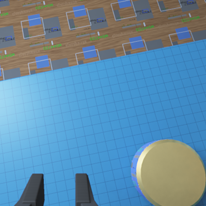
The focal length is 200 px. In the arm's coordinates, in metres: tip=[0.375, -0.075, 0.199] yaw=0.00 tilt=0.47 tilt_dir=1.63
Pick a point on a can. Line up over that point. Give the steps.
Can: pixel (169, 175)
Spot straight below the gripper: (69, 170)
Error right in the image ≈ 0.122 m
Error up in the image ≈ -0.002 m
Image right, in the arm's axes = (cos(yaw), sin(yaw)) = (cos(0.00), sin(0.00)) = (1.000, 0.000)
Image up, in the arm's axes = (-sin(yaw), cos(yaw)) = (0.000, 1.000)
Move = error right × image right + error up × image up = 0.122 × (1.000, 0.000) + (-0.002) × (0.000, 1.000) = (0.122, -0.002) m
Target = tip + move = (0.375, -0.075) + (0.122, -0.002) = (0.497, -0.077) m
Distance to move = √(0.122² + (-0.002)²) = 0.122 m
Lined up already (within 0.02 m)? 0.122 ≥ 0.02, so no
